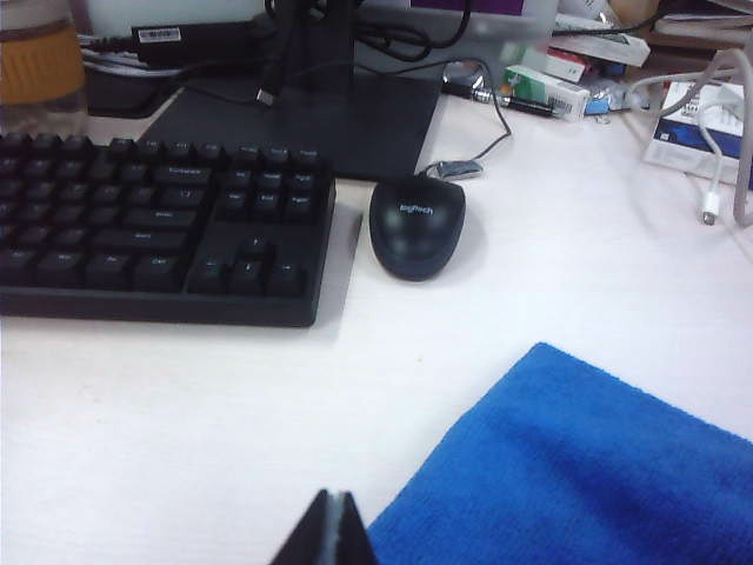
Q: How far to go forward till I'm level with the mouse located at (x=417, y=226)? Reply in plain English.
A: 23.0 centimeters in the pointing direction.
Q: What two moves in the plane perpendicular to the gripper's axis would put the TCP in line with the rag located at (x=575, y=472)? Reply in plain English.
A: It's 7.9 centimeters to the right and 7.9 centimeters down in the gripper's frame.
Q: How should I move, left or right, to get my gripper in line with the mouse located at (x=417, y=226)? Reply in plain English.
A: Easy: right.
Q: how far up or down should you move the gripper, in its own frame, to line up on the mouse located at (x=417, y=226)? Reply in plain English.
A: Go 4.5 centimeters down.
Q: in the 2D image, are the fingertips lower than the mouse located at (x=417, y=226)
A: Yes.
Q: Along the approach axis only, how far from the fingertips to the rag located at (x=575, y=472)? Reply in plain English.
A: The rag located at (x=575, y=472) is 7.6 centimeters ahead.
